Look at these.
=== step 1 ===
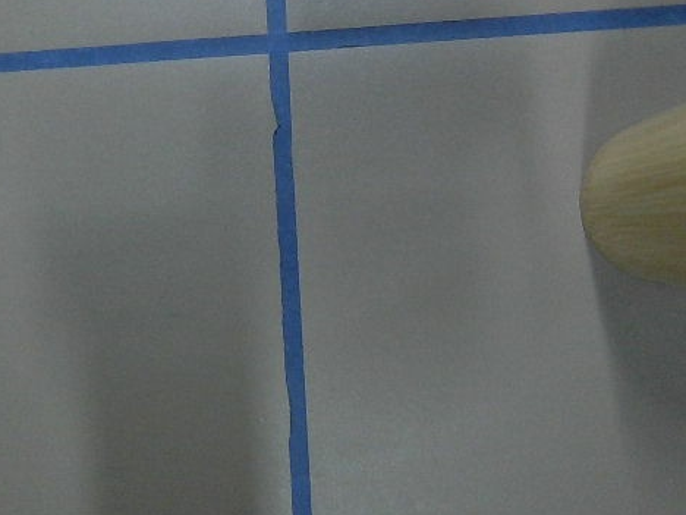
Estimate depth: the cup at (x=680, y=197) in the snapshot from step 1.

About 9.4 inches.

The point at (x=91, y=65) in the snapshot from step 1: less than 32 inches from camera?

Yes.

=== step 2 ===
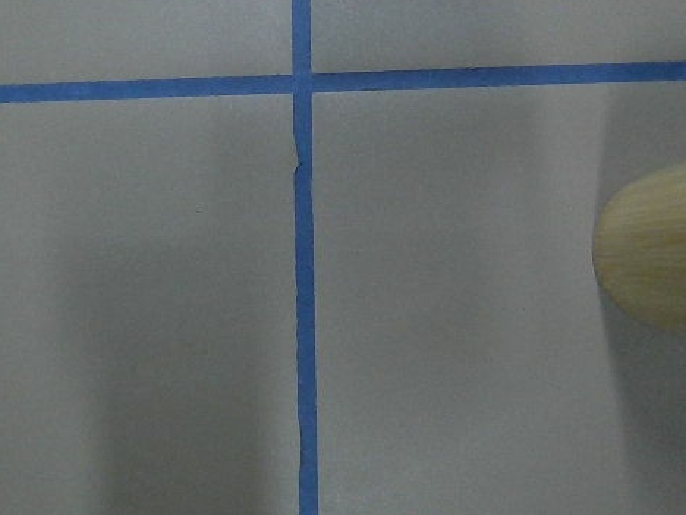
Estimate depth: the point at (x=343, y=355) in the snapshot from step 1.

About 13.9 inches.

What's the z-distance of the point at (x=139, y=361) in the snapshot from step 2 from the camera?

About 14.2 inches.

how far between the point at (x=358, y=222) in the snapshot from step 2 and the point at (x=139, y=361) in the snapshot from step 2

About 5.5 inches.

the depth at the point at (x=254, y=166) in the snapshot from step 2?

About 14.1 inches.

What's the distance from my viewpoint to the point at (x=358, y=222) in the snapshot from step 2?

About 14.1 inches.

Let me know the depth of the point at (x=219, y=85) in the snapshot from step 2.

About 14.1 inches.

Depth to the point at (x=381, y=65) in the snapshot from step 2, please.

About 14.0 inches.

